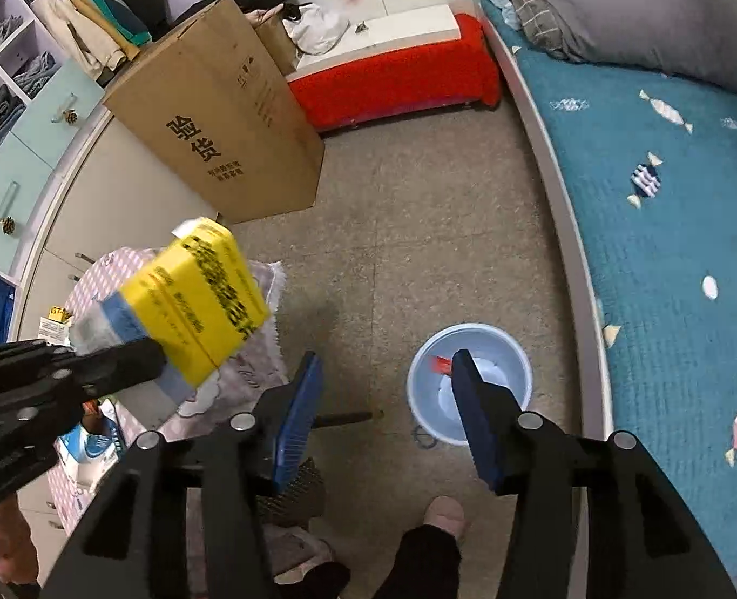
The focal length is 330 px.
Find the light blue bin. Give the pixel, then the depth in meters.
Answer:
(423,368), 0.704 meters

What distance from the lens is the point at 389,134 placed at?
4.210 feet

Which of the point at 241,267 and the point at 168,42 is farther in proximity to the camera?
the point at 168,42

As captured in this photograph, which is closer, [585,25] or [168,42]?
[585,25]

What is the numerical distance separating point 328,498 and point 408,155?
124.3 cm

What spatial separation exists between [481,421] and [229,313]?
0.410 ft

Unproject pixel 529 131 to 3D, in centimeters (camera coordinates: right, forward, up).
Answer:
(42.6, 72.9, 44.2)

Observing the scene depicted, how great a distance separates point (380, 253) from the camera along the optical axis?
3.601ft

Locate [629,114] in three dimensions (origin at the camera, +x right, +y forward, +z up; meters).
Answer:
(0.604, 0.501, 0.417)

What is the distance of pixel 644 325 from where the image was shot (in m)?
0.385

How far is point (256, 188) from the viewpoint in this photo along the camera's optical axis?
1171mm

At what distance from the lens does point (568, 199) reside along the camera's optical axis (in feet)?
1.736

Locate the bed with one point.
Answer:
(682, 211)

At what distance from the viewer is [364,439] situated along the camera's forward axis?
900 millimetres

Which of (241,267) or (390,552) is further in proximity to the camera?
(390,552)

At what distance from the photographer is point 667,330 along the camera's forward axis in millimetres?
365

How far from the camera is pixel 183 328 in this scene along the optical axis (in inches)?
5.30

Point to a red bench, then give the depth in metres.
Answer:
(401,76), 1.030 metres

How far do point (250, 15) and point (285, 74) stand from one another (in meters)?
0.304

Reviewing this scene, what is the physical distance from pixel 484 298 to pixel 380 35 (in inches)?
40.71

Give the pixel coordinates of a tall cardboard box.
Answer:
[223, 120]
